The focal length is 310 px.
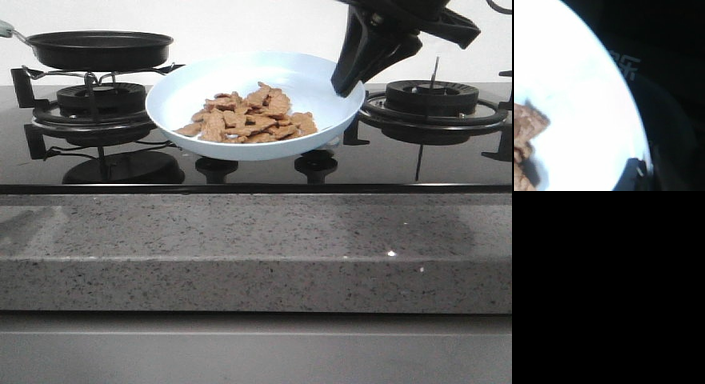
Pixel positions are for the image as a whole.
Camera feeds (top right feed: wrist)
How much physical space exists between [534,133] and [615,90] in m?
0.047

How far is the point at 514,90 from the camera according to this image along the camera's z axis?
14.7 centimetres

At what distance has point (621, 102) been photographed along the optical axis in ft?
0.370

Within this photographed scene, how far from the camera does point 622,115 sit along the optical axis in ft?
0.373

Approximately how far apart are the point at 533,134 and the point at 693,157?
9.3 centimetres

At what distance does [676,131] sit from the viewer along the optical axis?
18.4cm

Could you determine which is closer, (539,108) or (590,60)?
(590,60)

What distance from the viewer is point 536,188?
0.462ft

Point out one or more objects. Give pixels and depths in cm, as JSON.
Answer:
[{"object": "plate", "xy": [571, 79], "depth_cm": 12.6}]

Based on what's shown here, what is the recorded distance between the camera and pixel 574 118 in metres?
0.130

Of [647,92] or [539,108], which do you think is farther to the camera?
[647,92]

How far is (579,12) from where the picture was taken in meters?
0.232

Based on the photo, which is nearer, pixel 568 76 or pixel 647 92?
pixel 568 76

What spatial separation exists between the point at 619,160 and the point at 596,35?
4.36 inches

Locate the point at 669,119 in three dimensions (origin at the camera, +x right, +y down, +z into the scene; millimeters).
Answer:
(37, 15, 186)

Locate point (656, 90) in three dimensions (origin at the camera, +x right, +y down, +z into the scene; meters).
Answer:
(0.030, -0.003, 0.194)

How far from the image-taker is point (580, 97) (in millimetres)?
125
